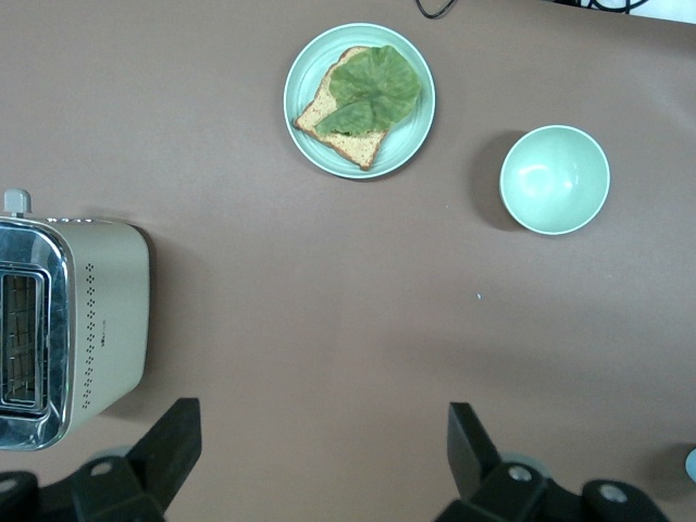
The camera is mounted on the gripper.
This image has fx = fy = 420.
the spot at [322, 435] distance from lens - 24.3 inches.
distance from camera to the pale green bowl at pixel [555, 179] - 22.0 inches.
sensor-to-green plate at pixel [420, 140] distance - 21.9 inches.
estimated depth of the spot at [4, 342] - 17.9 inches.
